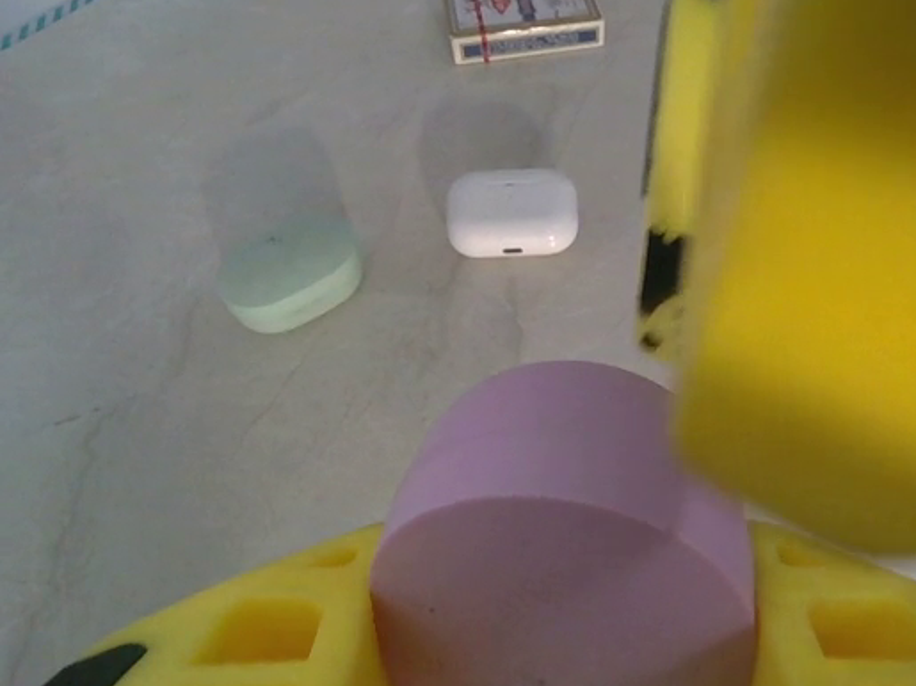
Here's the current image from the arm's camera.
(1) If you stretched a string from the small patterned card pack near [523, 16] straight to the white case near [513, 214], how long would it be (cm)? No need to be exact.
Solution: ~16cm
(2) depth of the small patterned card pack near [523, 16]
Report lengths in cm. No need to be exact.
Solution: ~40cm
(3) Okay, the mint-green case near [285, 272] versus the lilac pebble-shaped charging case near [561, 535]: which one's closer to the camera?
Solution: the lilac pebble-shaped charging case
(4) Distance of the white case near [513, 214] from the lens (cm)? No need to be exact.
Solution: ~31cm
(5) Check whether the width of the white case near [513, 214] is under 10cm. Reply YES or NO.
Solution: YES
